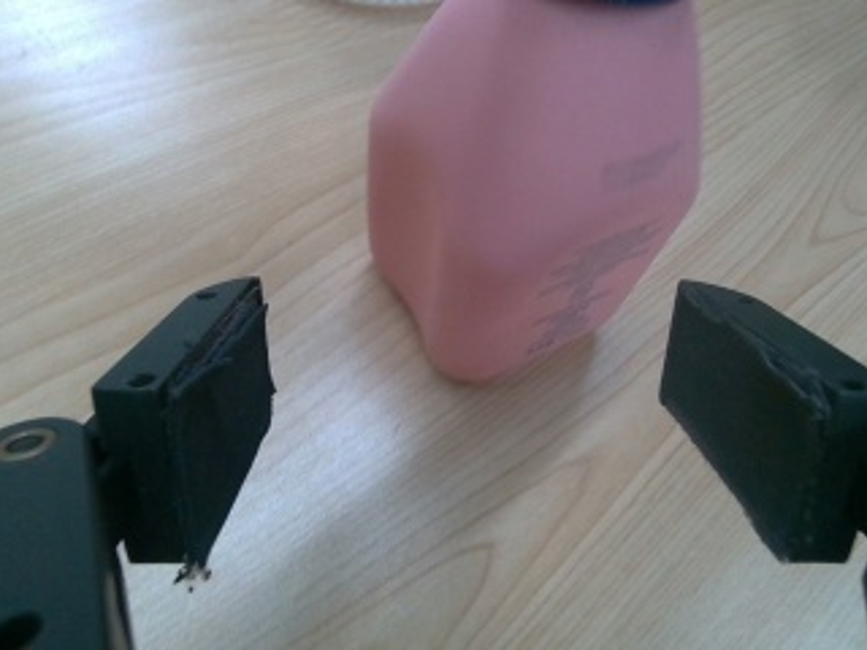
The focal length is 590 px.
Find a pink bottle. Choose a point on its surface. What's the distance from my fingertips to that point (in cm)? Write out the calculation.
Where the fingertips would meet: at (456, 299), depth ≈ 10.8 cm
Pink bottle: at (532, 190), depth ≈ 11.7 cm
Ahead = object depth − fingertip depth = 11.7 − 10.8 = 0.9 cm
Right of the fingertips ≈ 1.5 cm
Down from the fingertips ≈ -2.2 cm
Distance = √(ahead² + right² + down²) = √(0.9² + 1.5² + (-2.2)²) = 2.8 cm
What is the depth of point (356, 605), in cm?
14.8
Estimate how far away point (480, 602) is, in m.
0.152
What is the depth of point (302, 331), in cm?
18.6
